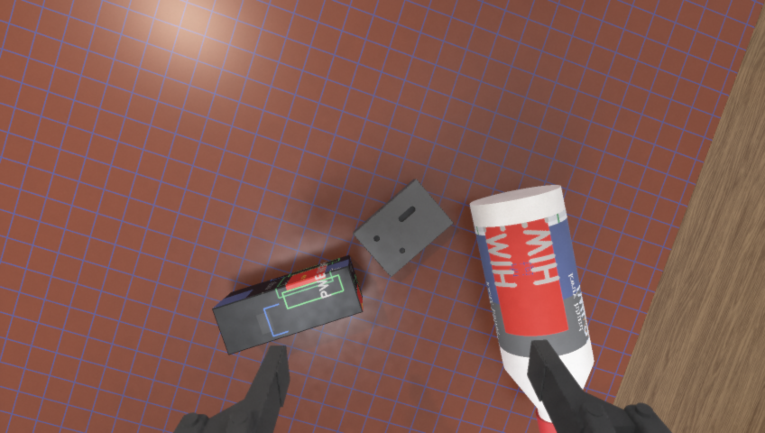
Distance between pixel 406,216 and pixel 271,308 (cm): 11.3
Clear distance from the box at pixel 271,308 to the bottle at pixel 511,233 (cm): 8.8
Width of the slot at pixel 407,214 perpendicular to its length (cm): 0.5
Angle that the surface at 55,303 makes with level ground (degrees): 0
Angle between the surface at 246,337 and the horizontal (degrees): 0
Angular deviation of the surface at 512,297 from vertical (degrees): 44
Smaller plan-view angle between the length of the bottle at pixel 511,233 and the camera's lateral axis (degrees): 77
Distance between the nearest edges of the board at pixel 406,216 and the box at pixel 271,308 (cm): 1.4
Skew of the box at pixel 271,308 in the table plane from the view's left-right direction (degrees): 17
